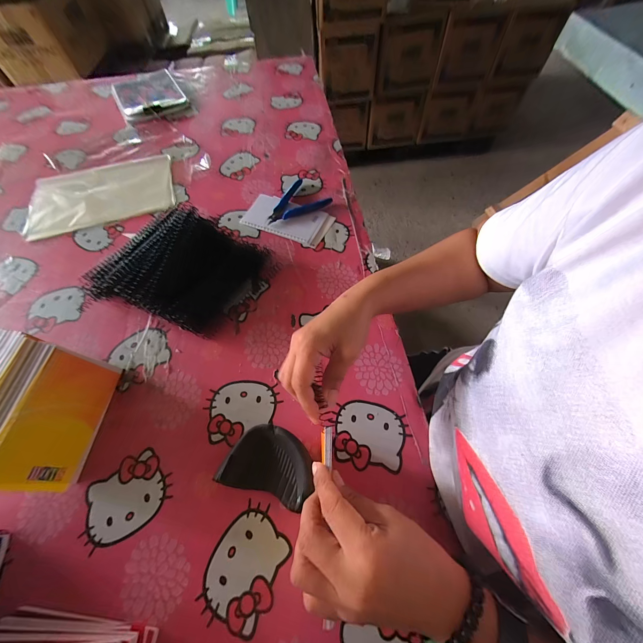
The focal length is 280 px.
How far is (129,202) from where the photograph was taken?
520 millimetres

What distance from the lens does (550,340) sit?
178mm

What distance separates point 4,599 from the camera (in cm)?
25.8

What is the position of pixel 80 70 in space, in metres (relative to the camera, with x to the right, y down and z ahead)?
(-1.150, -1.200, 1.324)

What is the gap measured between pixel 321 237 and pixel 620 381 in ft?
1.305

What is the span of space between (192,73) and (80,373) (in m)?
0.891

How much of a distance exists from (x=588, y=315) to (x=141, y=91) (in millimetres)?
1003

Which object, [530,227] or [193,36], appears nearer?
[530,227]

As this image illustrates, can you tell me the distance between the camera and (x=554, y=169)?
108.7 cm

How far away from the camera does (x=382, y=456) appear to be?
1.024ft

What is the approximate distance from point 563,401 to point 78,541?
44.3 cm

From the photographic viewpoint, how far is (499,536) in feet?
0.661

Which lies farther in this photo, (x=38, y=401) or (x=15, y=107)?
(x=15, y=107)

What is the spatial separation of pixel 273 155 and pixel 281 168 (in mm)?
45

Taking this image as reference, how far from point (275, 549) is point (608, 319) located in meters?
0.328

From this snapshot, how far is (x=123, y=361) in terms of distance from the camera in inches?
14.55

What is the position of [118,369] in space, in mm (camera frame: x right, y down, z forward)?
(-263, 62, 359)

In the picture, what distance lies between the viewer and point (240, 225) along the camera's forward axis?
483mm

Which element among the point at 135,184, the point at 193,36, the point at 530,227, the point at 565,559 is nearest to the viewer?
the point at 565,559

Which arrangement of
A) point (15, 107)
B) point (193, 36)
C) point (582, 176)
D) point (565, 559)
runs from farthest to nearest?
point (193, 36), point (15, 107), point (582, 176), point (565, 559)

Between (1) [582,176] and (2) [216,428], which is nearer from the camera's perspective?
(1) [582,176]

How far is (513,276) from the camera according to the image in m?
0.287

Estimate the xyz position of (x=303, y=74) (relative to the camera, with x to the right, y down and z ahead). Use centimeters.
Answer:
(-4.8, -66.6, 74.6)
